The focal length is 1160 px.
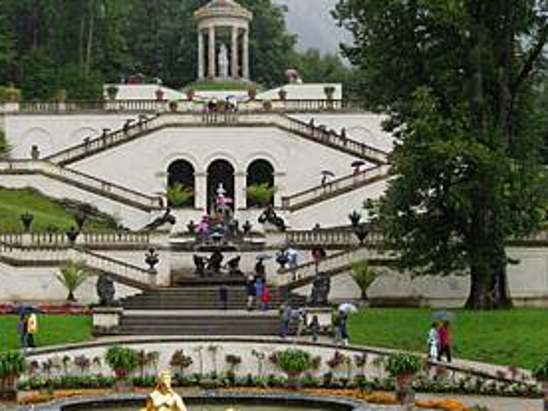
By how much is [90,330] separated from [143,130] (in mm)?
30380

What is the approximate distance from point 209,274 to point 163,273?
1981mm

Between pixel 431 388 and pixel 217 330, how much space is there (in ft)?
36.6

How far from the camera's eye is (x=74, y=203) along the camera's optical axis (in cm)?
6209

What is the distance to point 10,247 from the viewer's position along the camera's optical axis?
4620cm

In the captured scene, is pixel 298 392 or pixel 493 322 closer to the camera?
pixel 298 392

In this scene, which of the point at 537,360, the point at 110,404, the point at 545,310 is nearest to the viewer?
the point at 110,404

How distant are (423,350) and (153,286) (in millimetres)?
14147

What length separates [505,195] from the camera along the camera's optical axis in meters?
40.3

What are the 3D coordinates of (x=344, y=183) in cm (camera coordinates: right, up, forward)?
(367, 112, 6077)

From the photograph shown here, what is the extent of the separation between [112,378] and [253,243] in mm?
20847

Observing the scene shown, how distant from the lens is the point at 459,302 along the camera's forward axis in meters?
47.3

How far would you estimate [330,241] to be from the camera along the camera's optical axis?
49.9 metres

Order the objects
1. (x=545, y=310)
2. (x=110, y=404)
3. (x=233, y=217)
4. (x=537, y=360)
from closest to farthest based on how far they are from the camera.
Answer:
1. (x=110, y=404)
2. (x=537, y=360)
3. (x=545, y=310)
4. (x=233, y=217)

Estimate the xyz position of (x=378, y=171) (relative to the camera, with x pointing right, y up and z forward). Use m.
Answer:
(5.44, 1.75, 61.11)

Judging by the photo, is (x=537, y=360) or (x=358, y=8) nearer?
(x=537, y=360)

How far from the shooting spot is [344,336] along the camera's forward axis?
121ft

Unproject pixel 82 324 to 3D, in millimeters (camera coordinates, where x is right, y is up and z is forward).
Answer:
(-6619, -4112, 39517)

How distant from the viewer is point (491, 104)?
45048mm

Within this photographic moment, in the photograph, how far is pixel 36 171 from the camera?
209 ft

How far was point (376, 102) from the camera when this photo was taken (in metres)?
45.8

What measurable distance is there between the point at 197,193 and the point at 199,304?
22229 mm

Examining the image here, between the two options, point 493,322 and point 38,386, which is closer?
point 38,386
